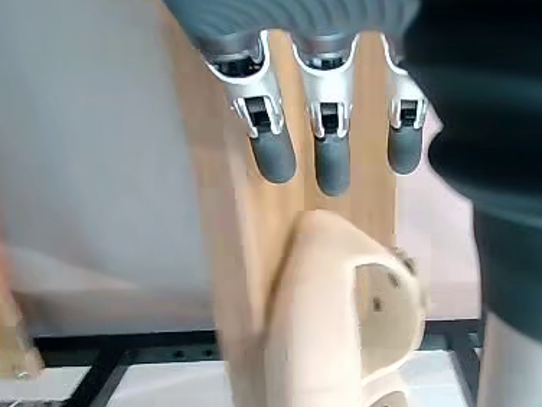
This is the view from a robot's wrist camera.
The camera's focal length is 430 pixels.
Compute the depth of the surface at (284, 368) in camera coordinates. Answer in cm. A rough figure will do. approx. 13 cm
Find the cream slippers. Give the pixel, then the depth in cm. (339, 365), 13 cm
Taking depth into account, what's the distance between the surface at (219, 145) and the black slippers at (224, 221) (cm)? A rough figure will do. I don't see the black slippers anywhere in the frame.
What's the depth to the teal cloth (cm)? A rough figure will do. I don't see any teal cloth in this image.
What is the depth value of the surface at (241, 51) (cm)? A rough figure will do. approx. 9 cm
